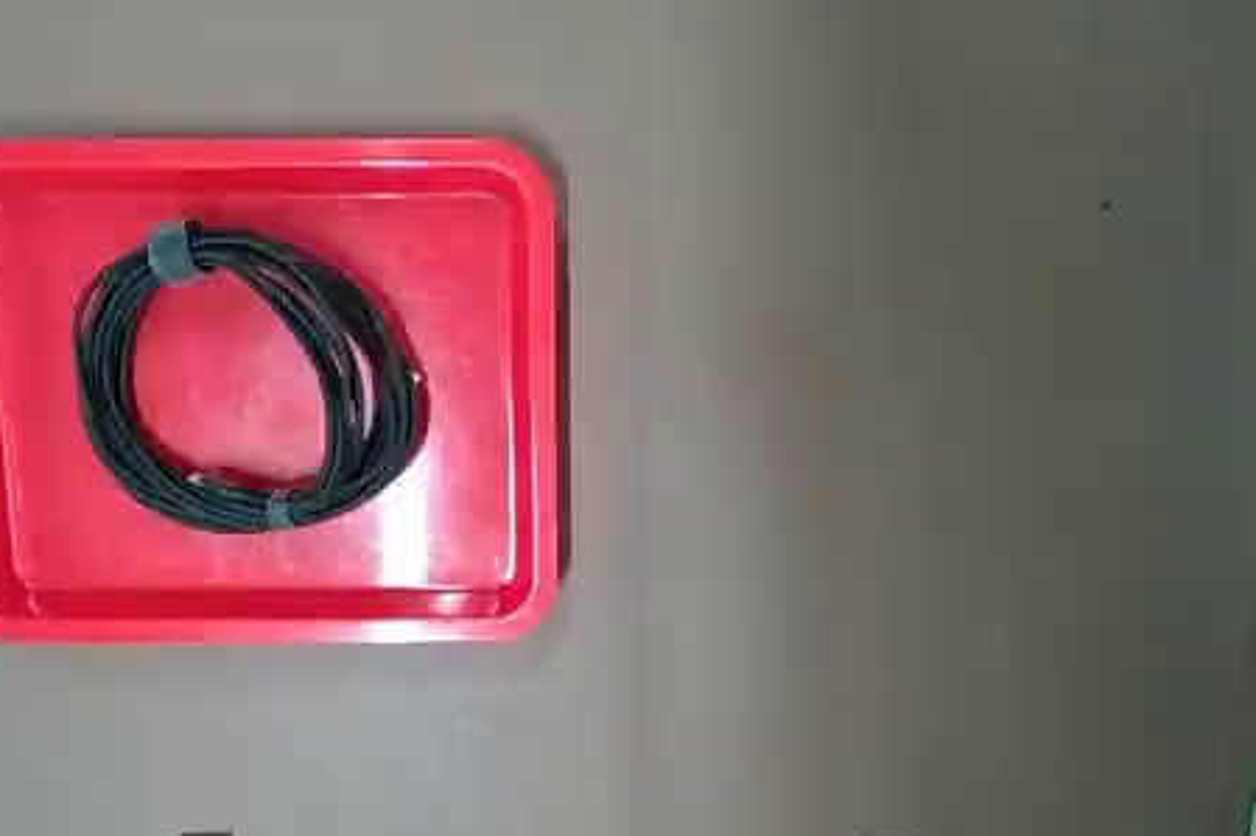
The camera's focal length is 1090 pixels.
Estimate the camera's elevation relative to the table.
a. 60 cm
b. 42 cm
a
